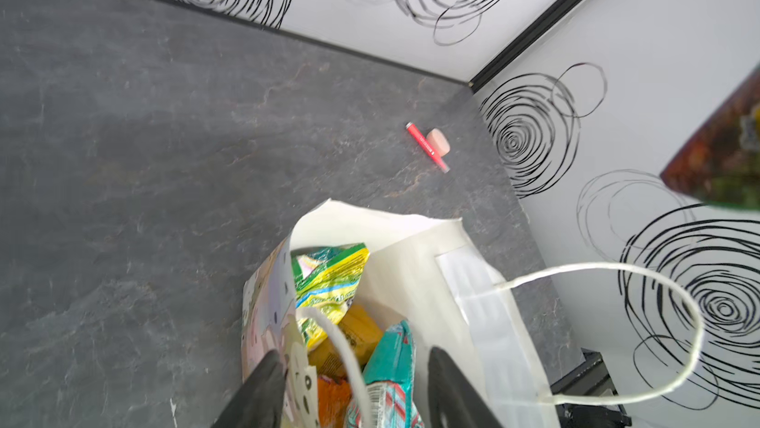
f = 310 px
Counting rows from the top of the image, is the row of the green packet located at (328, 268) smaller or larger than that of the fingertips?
smaller

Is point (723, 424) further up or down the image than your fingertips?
down

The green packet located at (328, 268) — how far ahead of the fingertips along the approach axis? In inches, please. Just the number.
6.6

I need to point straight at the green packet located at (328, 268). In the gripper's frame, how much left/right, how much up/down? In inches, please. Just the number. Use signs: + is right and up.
(-1.1, -4.4)

